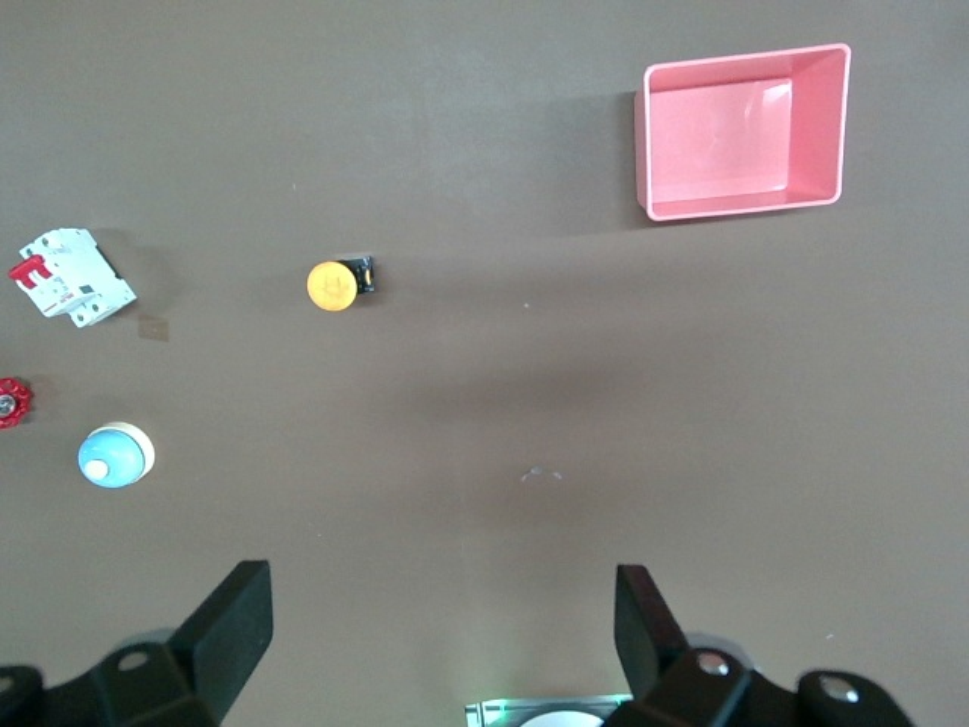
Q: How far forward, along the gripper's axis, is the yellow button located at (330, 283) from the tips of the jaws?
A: 306 millimetres.
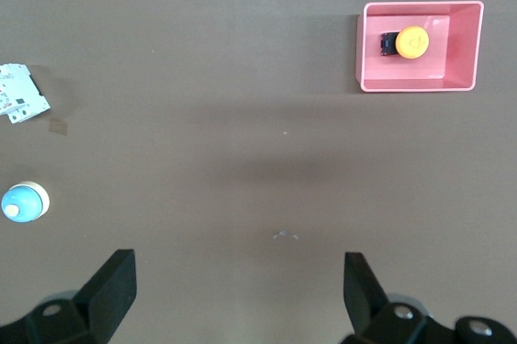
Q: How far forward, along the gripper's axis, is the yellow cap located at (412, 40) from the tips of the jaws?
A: 279 millimetres.
